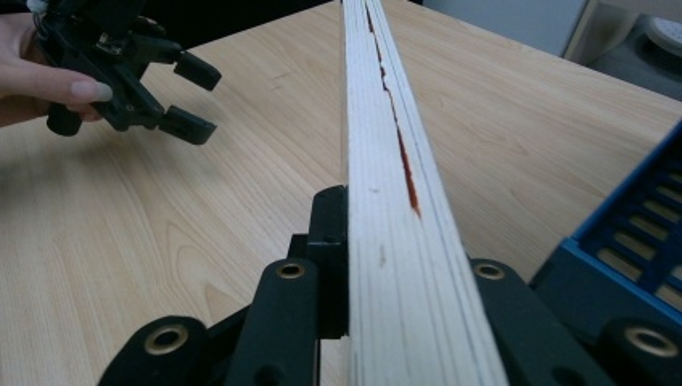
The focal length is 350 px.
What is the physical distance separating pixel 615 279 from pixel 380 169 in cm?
11.7

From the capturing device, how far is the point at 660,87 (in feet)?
4.542

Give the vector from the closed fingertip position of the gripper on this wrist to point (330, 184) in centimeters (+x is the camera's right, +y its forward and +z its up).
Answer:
(-1.7, 18.8, 1.4)

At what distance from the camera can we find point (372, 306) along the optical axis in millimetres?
59

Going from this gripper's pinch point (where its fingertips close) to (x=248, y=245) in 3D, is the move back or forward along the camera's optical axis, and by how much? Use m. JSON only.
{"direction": "forward", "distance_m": 0.148}

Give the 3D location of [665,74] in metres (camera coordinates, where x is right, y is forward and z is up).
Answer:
(1.351, 1.444, 0.491)

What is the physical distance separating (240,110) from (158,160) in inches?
3.93

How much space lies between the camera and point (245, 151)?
332 millimetres

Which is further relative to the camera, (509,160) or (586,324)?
(509,160)

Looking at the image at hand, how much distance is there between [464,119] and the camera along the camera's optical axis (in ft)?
1.152

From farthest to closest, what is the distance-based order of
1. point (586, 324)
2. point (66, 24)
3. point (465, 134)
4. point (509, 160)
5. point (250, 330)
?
point (465, 134) → point (509, 160) → point (66, 24) → point (586, 324) → point (250, 330)

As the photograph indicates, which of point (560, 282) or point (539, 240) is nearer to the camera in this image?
point (560, 282)

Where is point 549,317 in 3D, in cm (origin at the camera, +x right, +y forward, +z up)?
(3.7, 6.1, -2.2)

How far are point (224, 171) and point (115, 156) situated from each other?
0.114 metres

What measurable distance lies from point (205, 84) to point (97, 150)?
123 millimetres

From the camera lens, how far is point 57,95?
0.775 ft

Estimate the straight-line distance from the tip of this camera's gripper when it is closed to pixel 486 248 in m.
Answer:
0.172

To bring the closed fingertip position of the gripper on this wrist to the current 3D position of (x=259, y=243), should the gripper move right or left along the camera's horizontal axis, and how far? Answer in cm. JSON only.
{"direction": "left", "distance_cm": 6.9}

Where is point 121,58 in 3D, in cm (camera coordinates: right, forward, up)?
(-16.7, 26.5, 10.3)

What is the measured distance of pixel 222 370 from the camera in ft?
0.214

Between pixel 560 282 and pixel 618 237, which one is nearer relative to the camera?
pixel 560 282

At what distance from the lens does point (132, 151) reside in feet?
1.104

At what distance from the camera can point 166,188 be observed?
0.991 ft

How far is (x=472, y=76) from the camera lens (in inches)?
15.95

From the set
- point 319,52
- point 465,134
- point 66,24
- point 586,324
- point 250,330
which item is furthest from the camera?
point 319,52

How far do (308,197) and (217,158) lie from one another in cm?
10.1

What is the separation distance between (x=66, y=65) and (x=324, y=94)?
0.230 m
